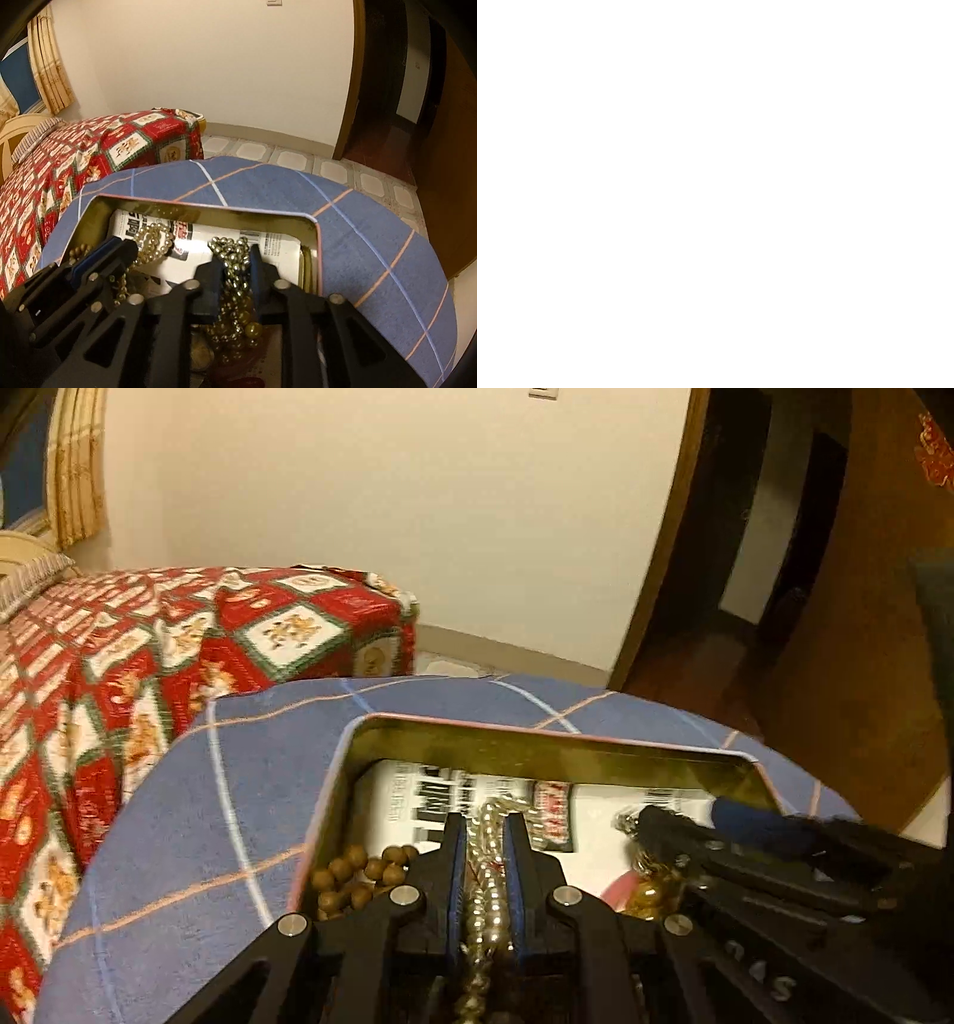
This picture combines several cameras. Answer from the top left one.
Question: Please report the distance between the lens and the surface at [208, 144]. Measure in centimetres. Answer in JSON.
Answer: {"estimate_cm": 135.2}

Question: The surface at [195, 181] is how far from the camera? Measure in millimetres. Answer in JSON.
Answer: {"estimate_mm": 199}

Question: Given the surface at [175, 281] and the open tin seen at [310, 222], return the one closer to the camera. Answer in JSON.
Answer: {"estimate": "open tin seen at [310, 222]"}

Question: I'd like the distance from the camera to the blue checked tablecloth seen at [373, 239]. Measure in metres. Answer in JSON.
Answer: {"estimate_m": 0.131}

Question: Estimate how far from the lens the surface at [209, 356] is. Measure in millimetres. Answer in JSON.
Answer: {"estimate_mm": 81}

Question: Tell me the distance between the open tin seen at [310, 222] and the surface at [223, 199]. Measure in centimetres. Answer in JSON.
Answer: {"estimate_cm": 9.0}

